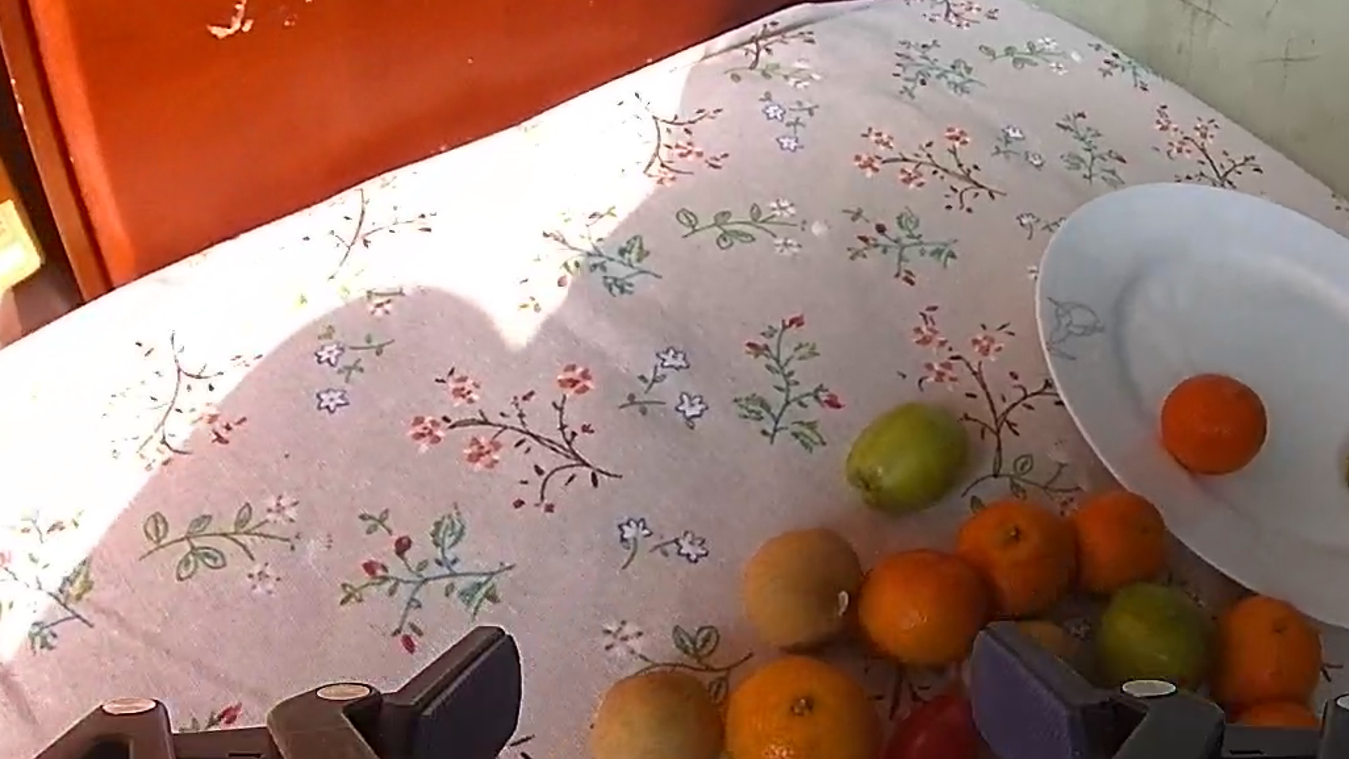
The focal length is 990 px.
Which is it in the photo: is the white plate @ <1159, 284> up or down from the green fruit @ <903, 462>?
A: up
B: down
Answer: A
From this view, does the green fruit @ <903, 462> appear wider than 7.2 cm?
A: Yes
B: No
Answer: B
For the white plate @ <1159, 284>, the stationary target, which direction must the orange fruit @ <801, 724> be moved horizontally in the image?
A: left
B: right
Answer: B
